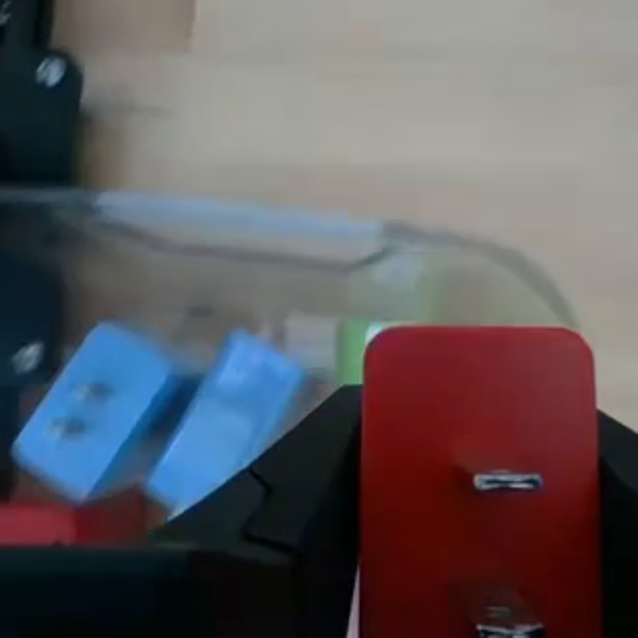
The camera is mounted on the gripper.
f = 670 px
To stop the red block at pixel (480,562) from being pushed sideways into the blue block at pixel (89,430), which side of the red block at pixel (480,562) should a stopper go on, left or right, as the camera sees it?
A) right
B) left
B

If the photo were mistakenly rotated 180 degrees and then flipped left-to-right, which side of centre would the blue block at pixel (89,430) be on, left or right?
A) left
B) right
A

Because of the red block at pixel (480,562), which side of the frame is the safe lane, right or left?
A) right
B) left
B

